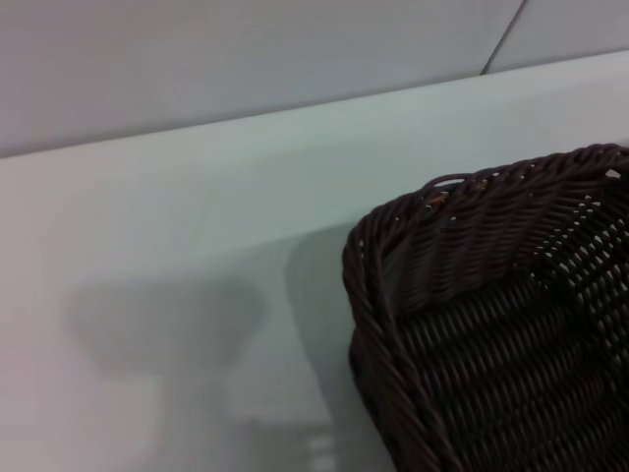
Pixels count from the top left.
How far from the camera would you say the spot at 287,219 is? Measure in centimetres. 43.7 centimetres.
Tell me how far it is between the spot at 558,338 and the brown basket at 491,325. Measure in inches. 1.9 inches.
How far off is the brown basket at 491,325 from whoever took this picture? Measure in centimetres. 41.5 centimetres.
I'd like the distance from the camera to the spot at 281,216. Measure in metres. 0.437 metres.
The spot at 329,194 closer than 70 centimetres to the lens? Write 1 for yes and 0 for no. 1
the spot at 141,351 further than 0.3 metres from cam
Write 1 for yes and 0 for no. 1
